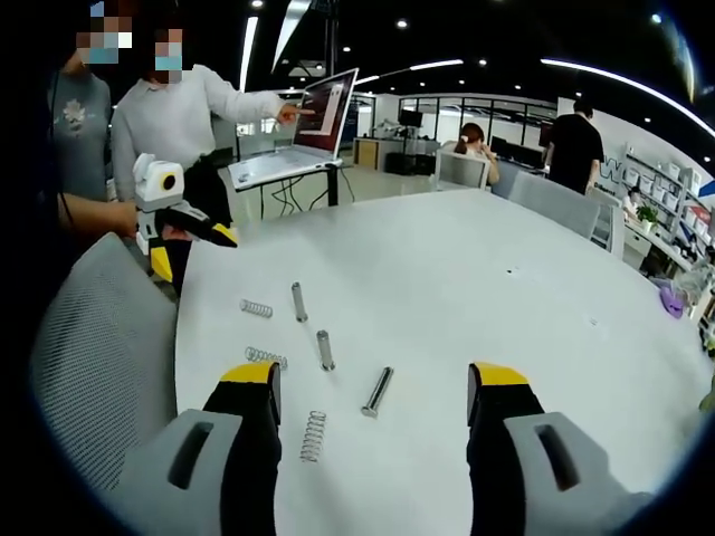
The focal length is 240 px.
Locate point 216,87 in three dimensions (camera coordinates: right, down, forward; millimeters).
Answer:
(-541, -627, 536)

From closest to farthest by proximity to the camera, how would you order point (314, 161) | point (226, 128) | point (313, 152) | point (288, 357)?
1. point (288, 357)
2. point (314, 161)
3. point (313, 152)
4. point (226, 128)

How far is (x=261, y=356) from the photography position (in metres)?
0.249

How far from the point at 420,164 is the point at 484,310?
557.7 cm

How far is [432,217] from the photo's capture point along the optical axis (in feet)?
2.197

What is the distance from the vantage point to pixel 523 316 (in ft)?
1.042

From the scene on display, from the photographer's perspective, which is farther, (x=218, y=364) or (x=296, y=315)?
(x=296, y=315)

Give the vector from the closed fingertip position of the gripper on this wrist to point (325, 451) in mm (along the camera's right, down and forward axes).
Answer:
(-42, 112, 37)

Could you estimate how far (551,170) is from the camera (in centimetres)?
175.8

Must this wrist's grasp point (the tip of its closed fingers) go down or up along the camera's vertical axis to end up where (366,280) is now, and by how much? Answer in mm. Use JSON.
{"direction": "up", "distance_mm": 32}

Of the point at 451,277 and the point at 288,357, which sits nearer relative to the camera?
the point at 288,357

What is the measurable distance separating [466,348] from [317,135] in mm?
616

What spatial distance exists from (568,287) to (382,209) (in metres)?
0.557

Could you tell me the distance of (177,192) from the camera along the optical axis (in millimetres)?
251

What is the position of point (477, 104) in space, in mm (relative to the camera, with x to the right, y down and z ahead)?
(2737, -3935, 4435)

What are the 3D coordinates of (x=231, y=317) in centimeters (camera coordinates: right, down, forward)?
(-19.9, 8.1, 30.0)

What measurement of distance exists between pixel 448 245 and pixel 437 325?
10.23 inches

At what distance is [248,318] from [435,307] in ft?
0.901

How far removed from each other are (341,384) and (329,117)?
595 millimetres

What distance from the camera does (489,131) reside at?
180.69 inches

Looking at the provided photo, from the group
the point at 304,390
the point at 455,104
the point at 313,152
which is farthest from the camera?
the point at 455,104

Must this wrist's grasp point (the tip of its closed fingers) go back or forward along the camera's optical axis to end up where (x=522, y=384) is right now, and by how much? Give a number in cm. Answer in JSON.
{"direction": "back", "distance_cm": 2.7}

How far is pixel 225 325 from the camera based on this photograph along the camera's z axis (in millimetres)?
286

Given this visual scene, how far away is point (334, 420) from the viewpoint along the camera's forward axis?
19.3cm

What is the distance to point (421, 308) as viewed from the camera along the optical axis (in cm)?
33.7

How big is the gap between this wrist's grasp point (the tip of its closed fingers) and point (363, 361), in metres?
0.143

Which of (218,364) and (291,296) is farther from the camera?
(291,296)
